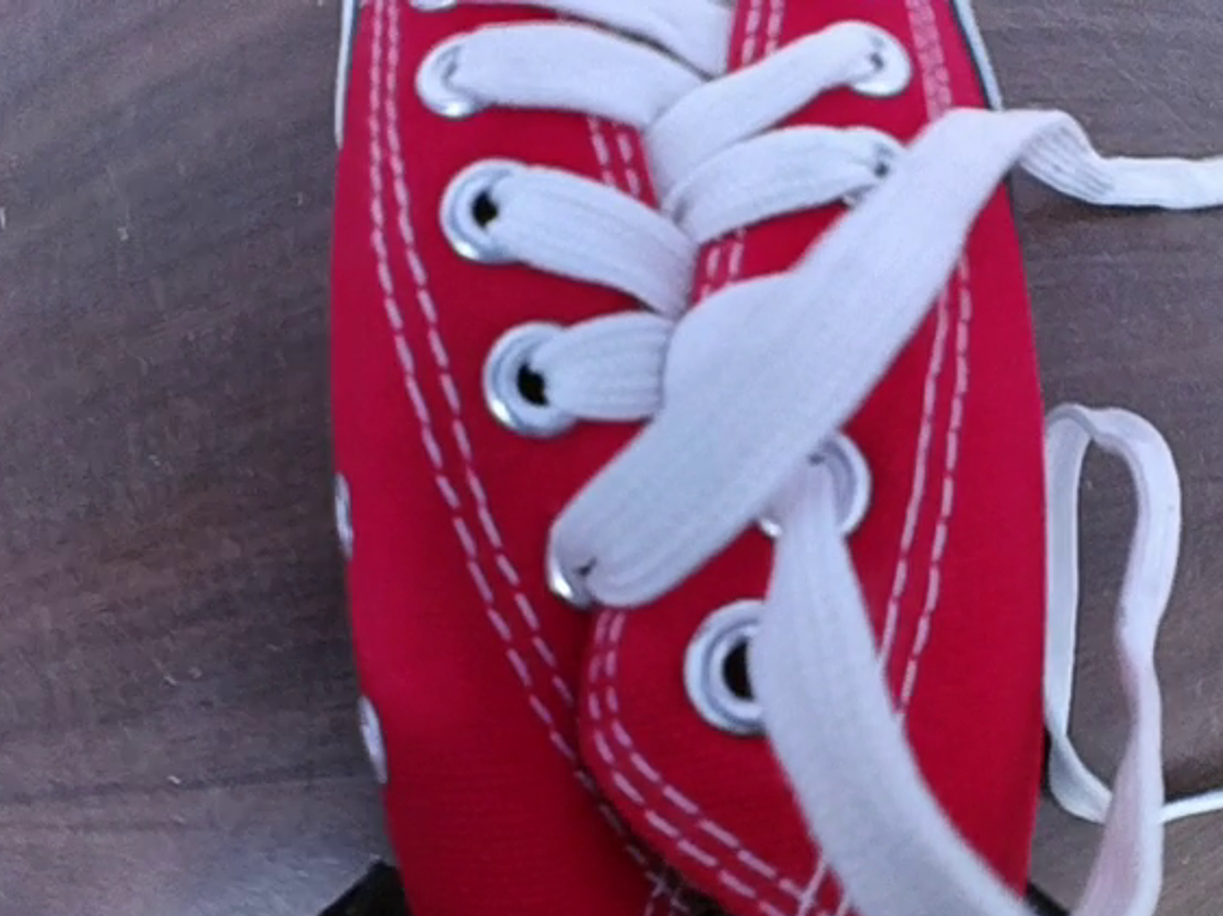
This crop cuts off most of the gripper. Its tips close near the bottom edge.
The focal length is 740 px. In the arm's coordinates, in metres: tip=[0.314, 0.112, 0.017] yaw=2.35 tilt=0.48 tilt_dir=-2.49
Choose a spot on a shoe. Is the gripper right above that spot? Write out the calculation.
Shoe: pixel (625, 655)
Where the gripper would land: (684, 886)
Error right in the image ≈ -0.007 m
Error up in the image ≈ 0.042 m
Image right, in the arm's axes = (cos(yaw), sin(yaw)) = (cos(2.35), sin(2.35)) = (-0.703, 0.711)
Image up, in the arm's axes = (-sin(yaw), cos(yaw)) = (-0.711, -0.703)
Move = error right × image right + error up × image up = -0.007 × (-0.703, 0.711) + 0.042 × (-0.711, -0.703) = (-0.025, -0.035) m
New position = tip + move = (0.314, 0.112) + (-0.025, -0.035) = (0.289, 0.077) m
Length of the move = √((-0.025)² + (-0.035)²) = 0.043 m
Lined up (within 0.02 m)? 0.043 ≥ 0.02, so no
